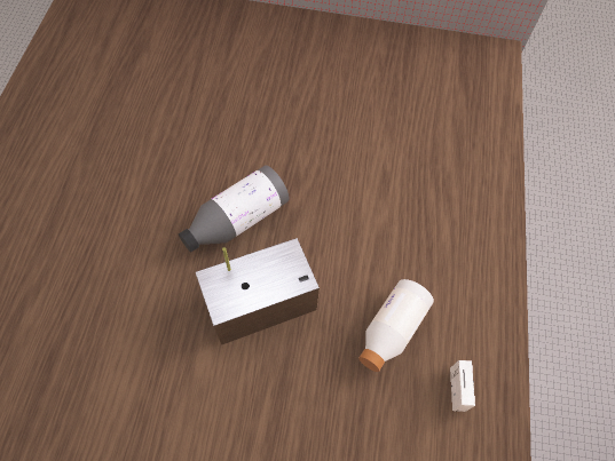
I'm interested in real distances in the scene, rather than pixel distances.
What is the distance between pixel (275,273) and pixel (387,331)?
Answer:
155 mm
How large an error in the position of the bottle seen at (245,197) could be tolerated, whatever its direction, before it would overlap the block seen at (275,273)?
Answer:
55 mm
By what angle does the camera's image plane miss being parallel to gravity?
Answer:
60°
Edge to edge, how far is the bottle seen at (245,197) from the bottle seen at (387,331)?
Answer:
196 mm
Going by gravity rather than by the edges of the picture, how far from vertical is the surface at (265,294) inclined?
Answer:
90°
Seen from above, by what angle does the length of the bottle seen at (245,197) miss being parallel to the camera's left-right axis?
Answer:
39°
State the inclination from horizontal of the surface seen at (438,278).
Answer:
0°
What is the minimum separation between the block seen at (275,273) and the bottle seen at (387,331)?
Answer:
73 mm
